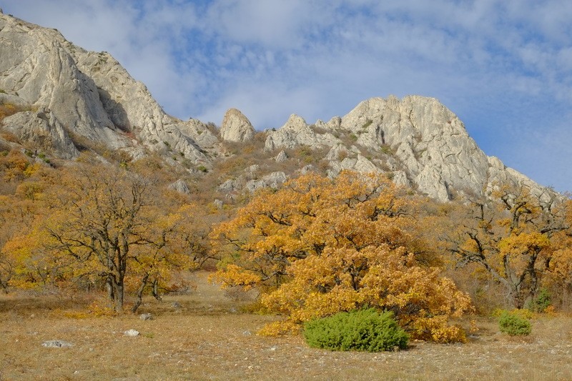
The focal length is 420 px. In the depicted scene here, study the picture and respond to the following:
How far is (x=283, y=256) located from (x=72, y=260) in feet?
42.5

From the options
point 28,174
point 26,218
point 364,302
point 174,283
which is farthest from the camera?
point 28,174

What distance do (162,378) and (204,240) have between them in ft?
137

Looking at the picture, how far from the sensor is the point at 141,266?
2547cm

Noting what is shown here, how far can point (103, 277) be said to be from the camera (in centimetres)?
2764

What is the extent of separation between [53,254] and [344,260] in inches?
738

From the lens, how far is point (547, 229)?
2875cm

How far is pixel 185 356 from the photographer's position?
14.1 metres

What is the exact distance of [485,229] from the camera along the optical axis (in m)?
31.9

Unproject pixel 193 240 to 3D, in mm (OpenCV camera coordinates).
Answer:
(-11335, 6127, 50875)

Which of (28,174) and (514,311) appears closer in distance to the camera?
(514,311)

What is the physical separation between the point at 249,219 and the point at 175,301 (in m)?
14.3

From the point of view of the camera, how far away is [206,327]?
72.5ft

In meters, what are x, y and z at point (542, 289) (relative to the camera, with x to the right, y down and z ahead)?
(17.93, 6.95, 29.08)

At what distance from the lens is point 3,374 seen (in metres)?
11.0

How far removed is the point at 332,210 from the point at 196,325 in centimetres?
985

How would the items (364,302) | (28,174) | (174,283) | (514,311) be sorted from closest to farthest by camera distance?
(364,302), (514,311), (174,283), (28,174)

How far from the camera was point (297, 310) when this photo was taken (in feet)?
59.6

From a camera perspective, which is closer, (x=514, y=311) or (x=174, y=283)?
(x=514, y=311)

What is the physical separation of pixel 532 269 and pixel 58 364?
2967 centimetres

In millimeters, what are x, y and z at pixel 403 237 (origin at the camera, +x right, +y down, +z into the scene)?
(6279, 2519, 22188)

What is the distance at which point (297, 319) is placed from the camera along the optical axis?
19.0 meters
